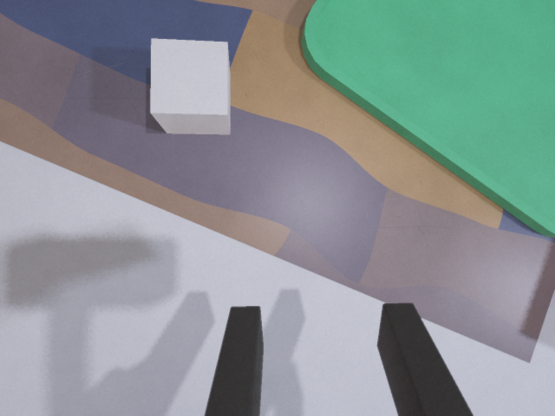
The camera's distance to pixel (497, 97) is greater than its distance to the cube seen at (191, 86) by 5 centimetres.
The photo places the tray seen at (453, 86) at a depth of 22 centimetres.
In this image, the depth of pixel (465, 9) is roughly 22 centimetres.
